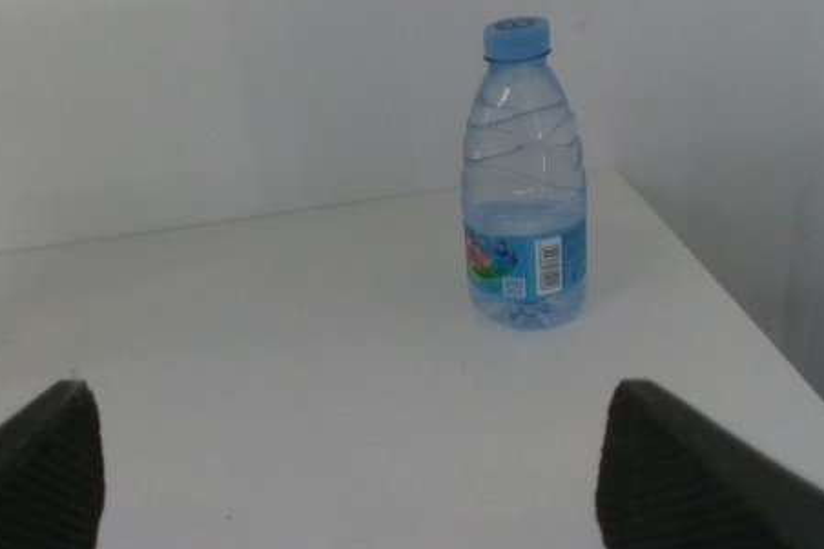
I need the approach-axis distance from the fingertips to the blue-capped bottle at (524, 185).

Approx. 0.294 m.

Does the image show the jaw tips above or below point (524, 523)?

Above.

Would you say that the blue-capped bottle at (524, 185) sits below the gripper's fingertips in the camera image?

No.

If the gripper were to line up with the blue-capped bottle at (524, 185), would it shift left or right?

Right.

